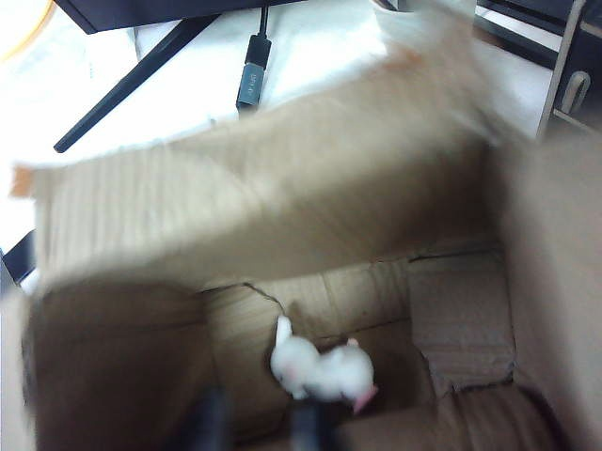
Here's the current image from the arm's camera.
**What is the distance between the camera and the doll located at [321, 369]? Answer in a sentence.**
The z-distance from the camera to the doll located at [321, 369] is 24.5 centimetres.

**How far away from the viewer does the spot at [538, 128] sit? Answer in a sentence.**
As far as I can tell, the spot at [538, 128] is 29.5 centimetres from the camera.

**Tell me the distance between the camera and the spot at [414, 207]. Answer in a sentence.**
The camera is separated from the spot at [414, 207] by 19.2 centimetres.

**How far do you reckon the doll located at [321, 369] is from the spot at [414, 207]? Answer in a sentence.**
The distance of the doll located at [321, 369] from the spot at [414, 207] is about 11.3 centimetres.

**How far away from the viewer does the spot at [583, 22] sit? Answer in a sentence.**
Looking through the camera, the spot at [583, 22] is about 20.2 centimetres away.

